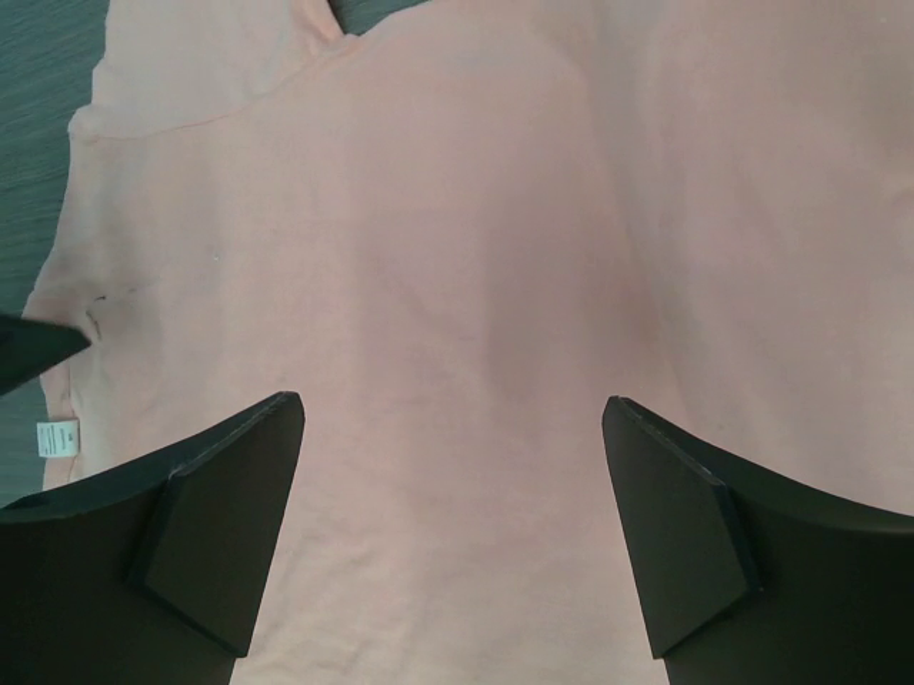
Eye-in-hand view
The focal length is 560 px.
Prompt: Does reaching the label at (x=59, y=438) mean moving the hand left or right?
Response: left

Prompt: how far sideways is the cloth at (x=461, y=224) from the tool tip
(in cm) Just the number. Positive means right.
Response: 0.4

Prompt: How far ahead along the tool axis is the label at (x=59, y=438) from the TCP in cm? Just the number.
Response: 12.0

Prompt: How far forward along the tool axis does the cloth at (x=461, y=224) sit relative to the gripper's fingertips in cm? Just the number.
Response: 13.9

